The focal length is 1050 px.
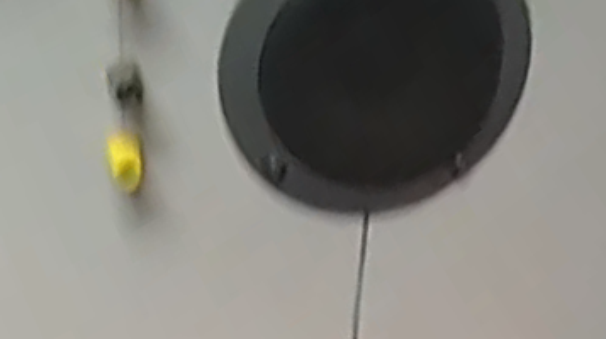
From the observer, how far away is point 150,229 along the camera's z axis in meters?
0.422

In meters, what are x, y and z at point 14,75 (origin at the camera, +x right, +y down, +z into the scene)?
(-0.103, -0.033, 0.379)

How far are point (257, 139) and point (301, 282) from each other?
75mm

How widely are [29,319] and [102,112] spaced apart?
101 mm

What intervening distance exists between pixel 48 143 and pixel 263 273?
0.108 m

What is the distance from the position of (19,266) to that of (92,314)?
3.8 cm

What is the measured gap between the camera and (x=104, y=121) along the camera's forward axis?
389 mm

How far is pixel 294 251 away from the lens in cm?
44.3

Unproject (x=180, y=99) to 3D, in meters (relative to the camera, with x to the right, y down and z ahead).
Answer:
(-0.046, -0.026, 0.397)

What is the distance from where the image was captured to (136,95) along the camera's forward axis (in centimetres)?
39.2

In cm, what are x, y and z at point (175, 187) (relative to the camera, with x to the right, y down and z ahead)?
(-5.0, 0.7, 41.3)

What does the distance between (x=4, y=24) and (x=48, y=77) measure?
2.4 cm

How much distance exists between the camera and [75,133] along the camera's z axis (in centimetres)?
39.3

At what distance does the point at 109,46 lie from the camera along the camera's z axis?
1.238 ft

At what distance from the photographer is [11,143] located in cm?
39.3

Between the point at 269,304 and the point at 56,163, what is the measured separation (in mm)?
112

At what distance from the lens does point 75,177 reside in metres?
0.404

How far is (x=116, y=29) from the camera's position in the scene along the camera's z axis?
0.376 m
